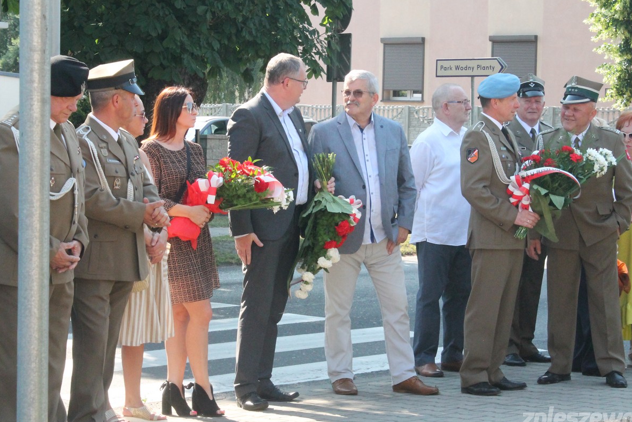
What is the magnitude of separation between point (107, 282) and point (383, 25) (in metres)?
32.6

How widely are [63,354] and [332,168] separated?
2573mm

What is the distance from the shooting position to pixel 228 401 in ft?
21.6

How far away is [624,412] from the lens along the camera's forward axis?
614cm

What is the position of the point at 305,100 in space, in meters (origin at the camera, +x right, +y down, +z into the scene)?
(-0.49, -5.04, 41.34)

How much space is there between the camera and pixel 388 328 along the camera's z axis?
6913 mm

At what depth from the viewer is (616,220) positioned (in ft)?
23.6

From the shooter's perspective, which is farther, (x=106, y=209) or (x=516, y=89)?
(x=516, y=89)

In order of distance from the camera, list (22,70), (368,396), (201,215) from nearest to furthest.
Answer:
1. (22,70)
2. (201,215)
3. (368,396)

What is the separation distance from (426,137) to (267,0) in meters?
5.90

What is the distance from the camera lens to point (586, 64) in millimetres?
32488

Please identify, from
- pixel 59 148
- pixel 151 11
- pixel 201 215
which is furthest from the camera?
pixel 151 11

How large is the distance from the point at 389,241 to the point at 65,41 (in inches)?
278

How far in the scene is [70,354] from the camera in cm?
817

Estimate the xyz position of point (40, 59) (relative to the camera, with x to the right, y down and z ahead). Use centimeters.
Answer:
(-97, -53, 318)

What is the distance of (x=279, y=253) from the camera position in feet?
21.3

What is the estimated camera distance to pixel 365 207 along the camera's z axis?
270 inches

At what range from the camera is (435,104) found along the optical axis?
8.04 metres

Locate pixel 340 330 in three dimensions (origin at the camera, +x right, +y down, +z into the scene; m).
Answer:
(0.18, 0.91, 6.87)

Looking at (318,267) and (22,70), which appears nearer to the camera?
(22,70)

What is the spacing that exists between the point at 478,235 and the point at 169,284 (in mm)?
2391

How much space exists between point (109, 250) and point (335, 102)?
9321 millimetres
